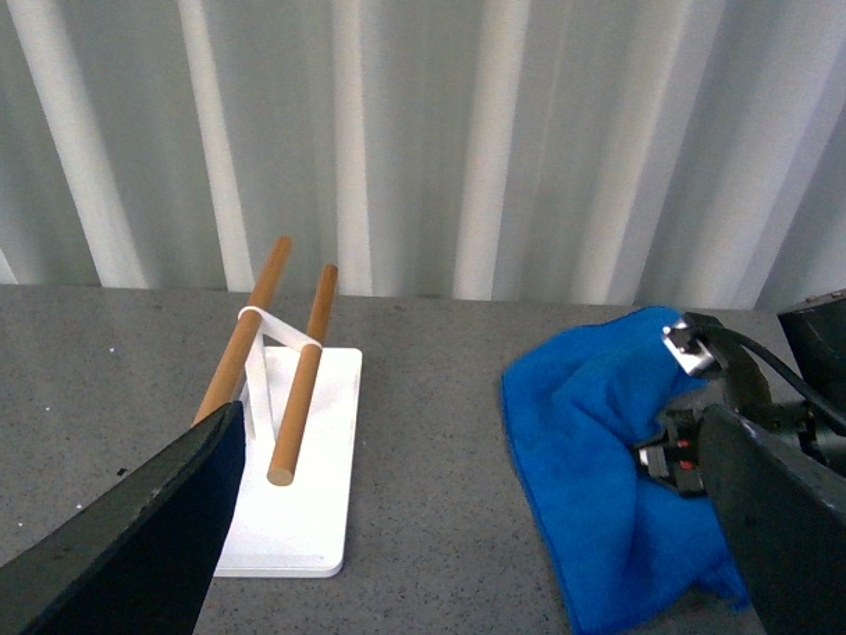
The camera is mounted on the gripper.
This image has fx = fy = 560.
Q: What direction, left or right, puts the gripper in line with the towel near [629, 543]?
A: Right.
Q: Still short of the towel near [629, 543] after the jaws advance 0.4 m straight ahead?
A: No.
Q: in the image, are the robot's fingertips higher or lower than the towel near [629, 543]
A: Higher.
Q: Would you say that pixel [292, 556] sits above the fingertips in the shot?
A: No.
